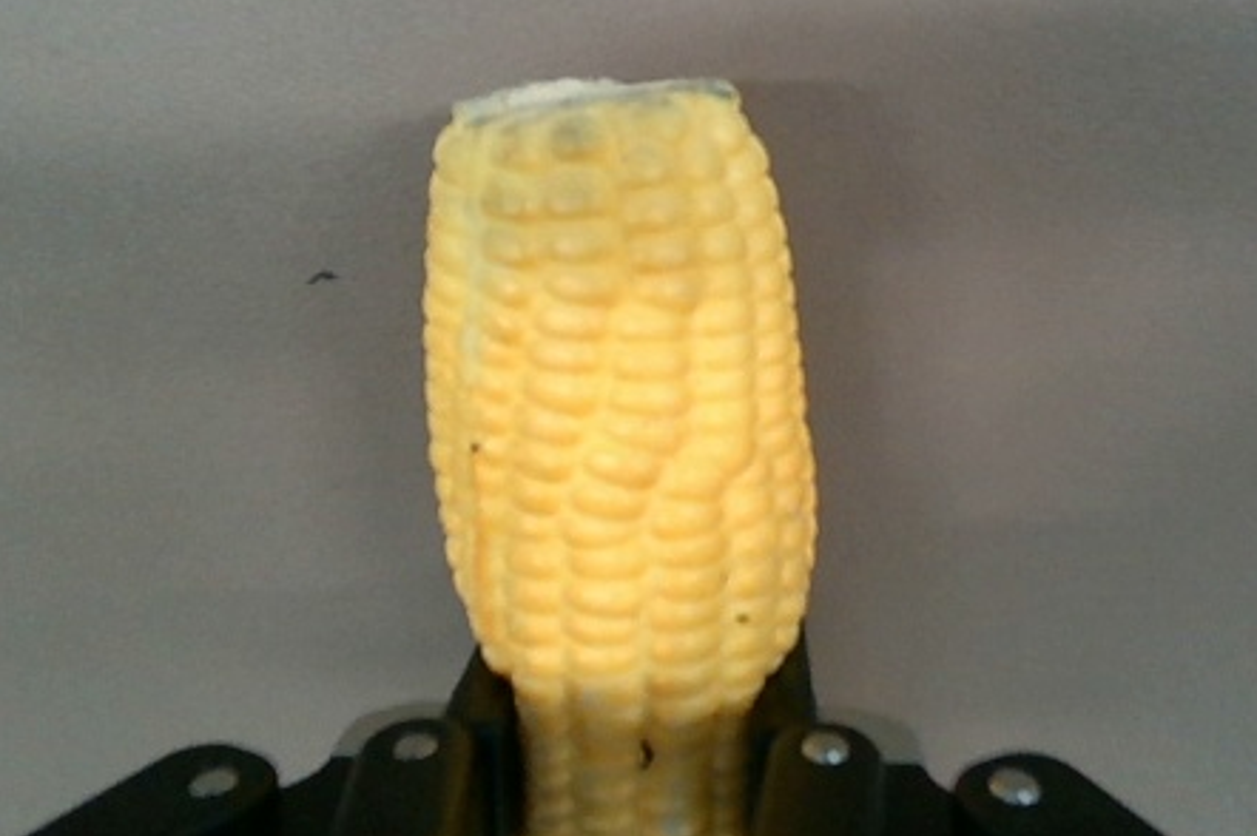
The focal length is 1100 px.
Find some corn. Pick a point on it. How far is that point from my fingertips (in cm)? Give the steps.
Where the fingertips would meet: pixel (654, 666), depth ≈ 16.4 cm
Corn: pixel (621, 459), depth ≈ 11.9 cm
Forward = object depth − fingertip depth = 11.9 − 16.4 = -4.5 cm
Right of the fingertips ≈ -0.1 cm
Down from the fingertips ≈ -3.9 cm
Total distance = √(forward² + right² + down²) = √((-4.5)² + (-0.1)² + (-3.9)²) = 6.0 cm
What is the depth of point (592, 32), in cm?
14.8
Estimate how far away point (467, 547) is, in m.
0.13
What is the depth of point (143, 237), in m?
0.16
